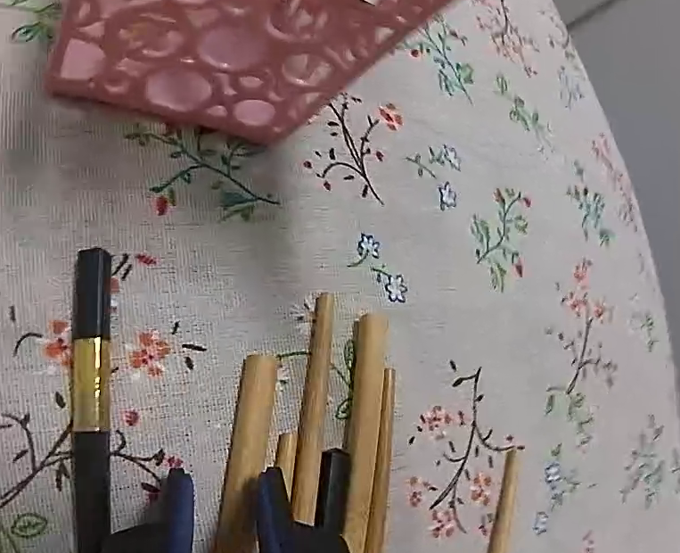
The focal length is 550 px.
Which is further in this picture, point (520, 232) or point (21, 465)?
point (520, 232)

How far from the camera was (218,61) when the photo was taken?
0.115 m

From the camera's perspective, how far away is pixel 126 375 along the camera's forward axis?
0.371 ft

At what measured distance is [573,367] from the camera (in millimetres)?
209

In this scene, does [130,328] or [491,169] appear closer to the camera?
[130,328]

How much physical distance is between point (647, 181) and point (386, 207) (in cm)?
69.3

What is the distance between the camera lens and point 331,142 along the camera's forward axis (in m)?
0.166

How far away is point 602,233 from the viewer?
0.833ft

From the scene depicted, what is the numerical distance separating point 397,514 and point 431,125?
13.3cm

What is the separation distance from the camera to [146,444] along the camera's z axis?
0.111 meters

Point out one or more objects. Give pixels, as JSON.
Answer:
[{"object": "gold band", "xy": [91, 344]}]

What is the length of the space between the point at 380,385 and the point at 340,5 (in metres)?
0.094

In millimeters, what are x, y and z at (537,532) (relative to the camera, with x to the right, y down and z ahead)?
(76, 87, 175)

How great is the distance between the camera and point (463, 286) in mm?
182

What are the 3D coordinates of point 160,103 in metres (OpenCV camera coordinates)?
(-0.043, -0.045, 0.129)

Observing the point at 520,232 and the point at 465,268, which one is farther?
the point at 520,232

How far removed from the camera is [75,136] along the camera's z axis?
12.0cm

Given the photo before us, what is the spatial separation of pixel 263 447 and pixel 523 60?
0.767 ft
